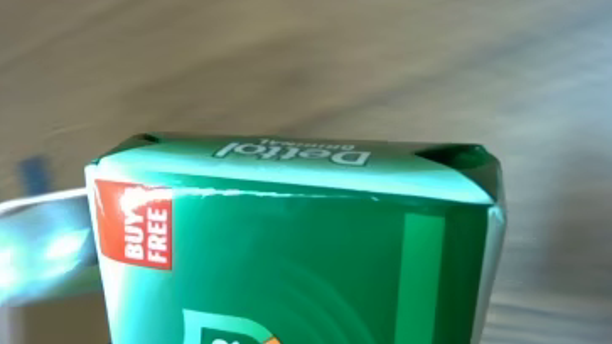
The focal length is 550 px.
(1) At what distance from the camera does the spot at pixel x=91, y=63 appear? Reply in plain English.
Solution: Somewhere near 42 cm.
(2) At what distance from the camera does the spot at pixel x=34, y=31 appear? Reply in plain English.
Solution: Somewhere near 47 cm.
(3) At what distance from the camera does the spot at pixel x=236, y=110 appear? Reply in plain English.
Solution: Somewhere near 33 cm.
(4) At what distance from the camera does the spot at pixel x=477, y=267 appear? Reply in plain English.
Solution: Somewhere near 6 cm.
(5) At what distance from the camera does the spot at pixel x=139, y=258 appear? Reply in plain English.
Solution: Somewhere near 7 cm.
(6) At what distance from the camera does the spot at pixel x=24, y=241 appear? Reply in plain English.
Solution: Somewhere near 27 cm.
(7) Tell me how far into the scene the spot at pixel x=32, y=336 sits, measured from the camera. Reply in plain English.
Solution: That's 49 cm.
